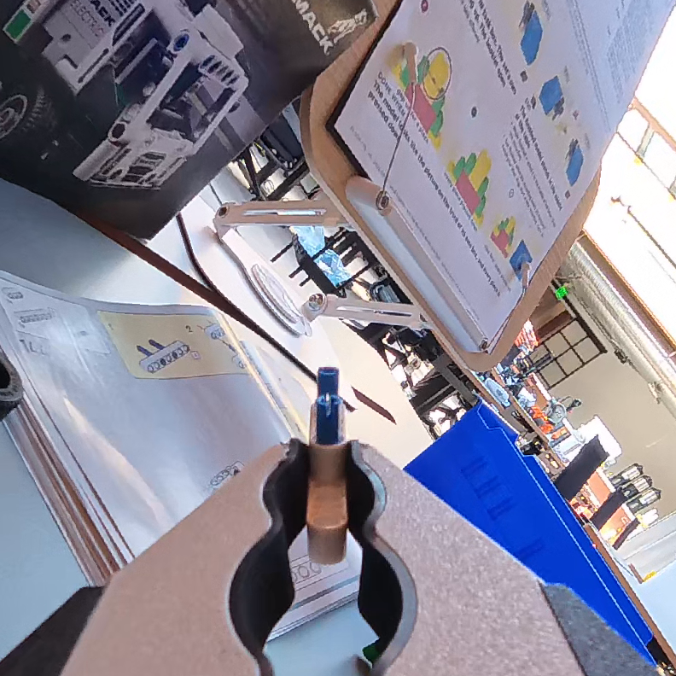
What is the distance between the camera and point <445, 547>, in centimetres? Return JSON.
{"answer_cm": 10.0}
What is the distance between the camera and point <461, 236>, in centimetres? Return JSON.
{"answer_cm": 58.9}
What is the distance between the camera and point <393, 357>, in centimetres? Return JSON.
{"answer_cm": 485.7}
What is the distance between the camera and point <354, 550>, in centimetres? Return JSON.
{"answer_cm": 34.1}
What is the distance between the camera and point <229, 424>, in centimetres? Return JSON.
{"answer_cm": 34.1}
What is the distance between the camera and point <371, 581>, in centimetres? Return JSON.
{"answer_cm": 10.1}
